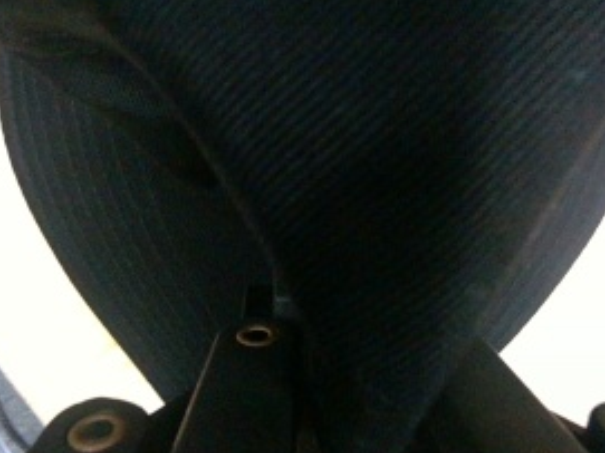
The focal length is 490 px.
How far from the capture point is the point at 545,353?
21.1 cm

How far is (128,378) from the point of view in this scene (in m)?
0.217

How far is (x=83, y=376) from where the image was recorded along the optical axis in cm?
21.8

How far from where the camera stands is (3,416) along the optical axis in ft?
3.028

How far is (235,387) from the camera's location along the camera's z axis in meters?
0.068

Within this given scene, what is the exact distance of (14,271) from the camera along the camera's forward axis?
21.3 centimetres

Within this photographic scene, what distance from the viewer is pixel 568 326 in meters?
0.210

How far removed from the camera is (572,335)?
0.210m
